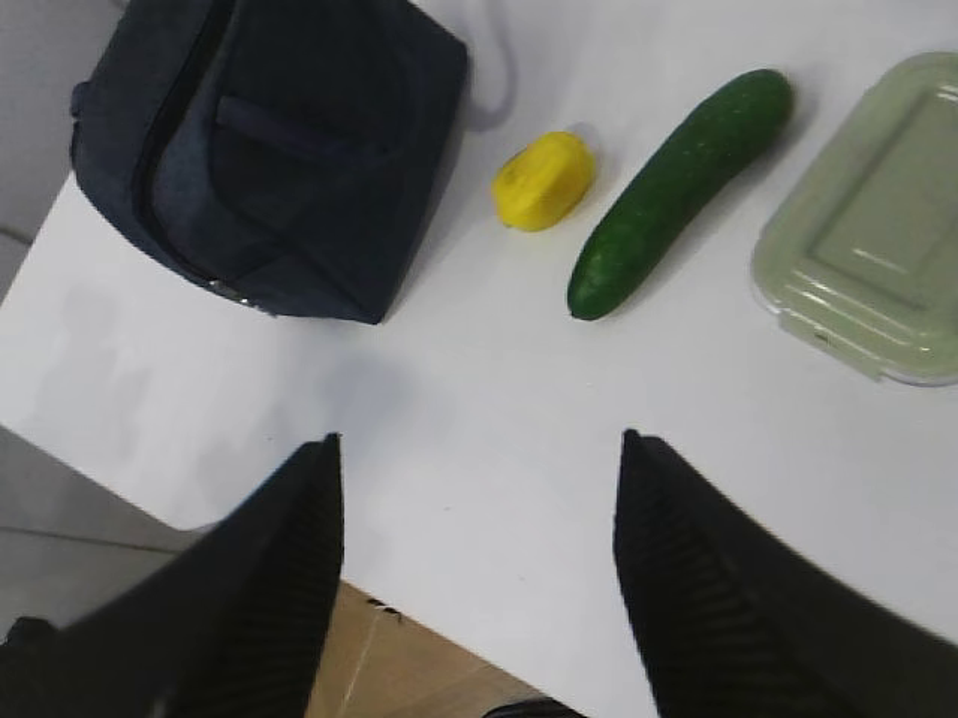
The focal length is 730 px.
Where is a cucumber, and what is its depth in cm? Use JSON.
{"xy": [740, 120], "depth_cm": 39.3}
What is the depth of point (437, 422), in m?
0.468
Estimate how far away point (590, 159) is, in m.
0.456
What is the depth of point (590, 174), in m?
0.458
